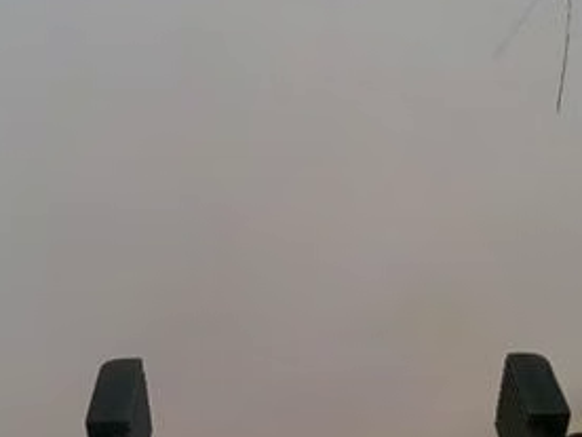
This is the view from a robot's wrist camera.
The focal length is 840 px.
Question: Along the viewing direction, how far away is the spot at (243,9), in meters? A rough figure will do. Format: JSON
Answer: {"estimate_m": 0.49}

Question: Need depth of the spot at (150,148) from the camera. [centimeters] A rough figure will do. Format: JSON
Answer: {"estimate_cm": 47}

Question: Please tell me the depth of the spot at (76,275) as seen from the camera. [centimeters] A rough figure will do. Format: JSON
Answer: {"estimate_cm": 45}

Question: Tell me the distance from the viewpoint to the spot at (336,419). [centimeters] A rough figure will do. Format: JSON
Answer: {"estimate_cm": 56}

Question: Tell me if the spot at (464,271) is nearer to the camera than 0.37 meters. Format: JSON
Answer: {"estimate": false}

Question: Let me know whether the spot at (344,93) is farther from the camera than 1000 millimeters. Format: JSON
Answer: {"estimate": false}

